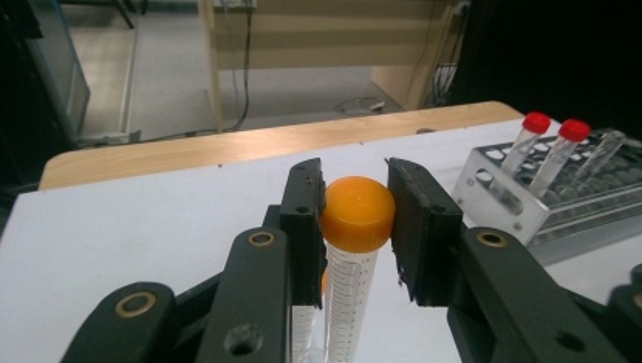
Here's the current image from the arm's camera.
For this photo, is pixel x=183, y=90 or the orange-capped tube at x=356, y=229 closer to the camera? orange-capped tube at x=356, y=229
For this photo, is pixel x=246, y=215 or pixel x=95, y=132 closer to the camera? pixel x=246, y=215
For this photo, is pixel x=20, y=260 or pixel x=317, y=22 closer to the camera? pixel x=20, y=260
